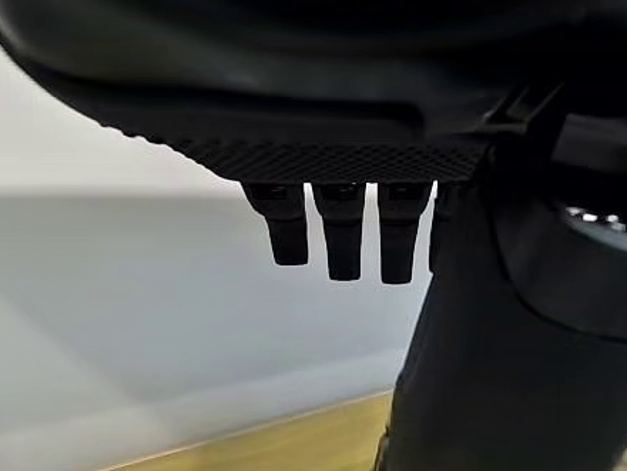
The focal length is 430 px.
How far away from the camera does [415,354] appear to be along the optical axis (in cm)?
7.7

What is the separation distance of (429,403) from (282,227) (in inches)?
3.26

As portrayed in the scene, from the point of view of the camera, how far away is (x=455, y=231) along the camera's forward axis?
0.217 ft

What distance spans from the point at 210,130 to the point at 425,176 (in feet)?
0.12

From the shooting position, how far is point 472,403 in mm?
66

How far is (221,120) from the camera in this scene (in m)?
0.07

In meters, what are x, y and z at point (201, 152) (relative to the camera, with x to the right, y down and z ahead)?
(-0.018, -0.014, 0.078)

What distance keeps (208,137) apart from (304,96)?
18 millimetres

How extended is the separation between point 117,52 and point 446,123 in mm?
42

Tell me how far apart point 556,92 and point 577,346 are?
0.04m

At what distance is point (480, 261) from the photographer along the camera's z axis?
61 millimetres

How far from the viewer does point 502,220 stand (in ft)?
0.19

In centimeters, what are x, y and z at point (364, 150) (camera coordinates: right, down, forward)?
(0.8, -1.4, 7.1)

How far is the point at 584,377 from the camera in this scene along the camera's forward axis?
0.183 feet

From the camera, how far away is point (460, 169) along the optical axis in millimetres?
71

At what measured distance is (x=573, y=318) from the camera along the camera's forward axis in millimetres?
54

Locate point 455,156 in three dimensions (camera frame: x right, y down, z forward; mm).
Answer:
(23, -13, 68)

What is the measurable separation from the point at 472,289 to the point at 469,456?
3.1 cm
